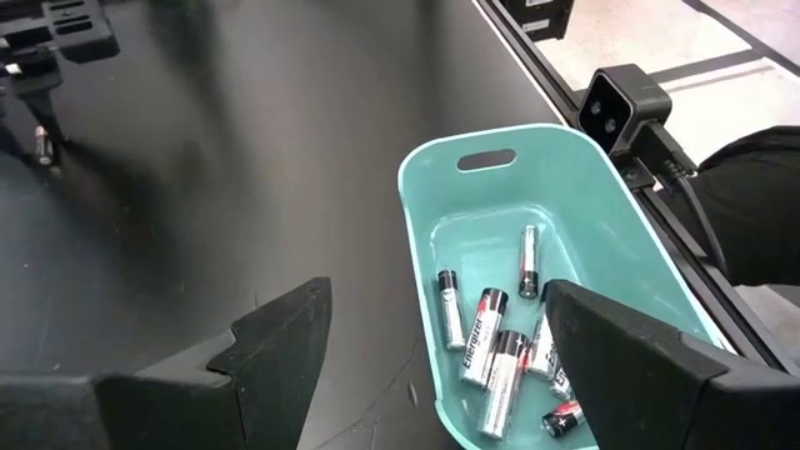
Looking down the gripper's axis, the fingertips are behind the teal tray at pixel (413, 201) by 12 cm.
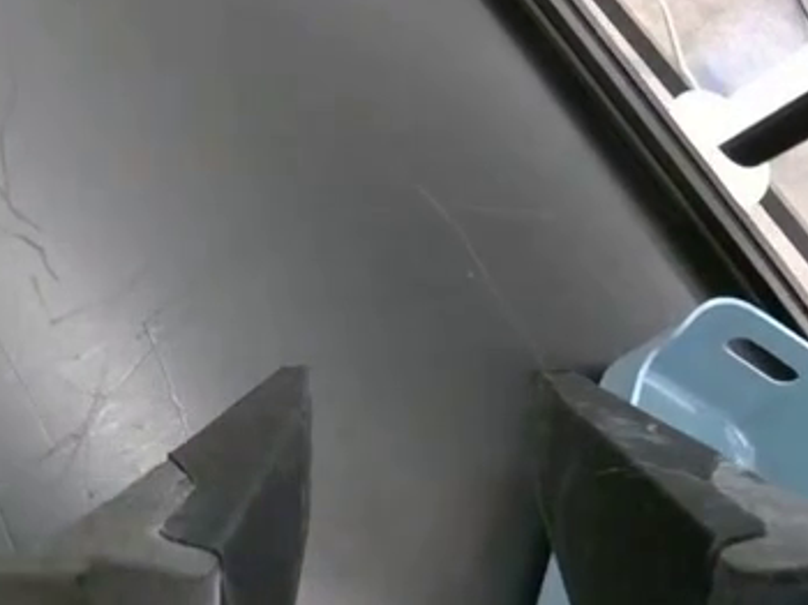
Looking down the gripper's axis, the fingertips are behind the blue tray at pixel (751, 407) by 18 cm.
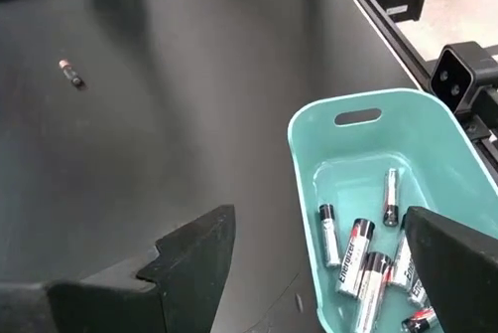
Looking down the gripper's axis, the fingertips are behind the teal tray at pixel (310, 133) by 13 cm.
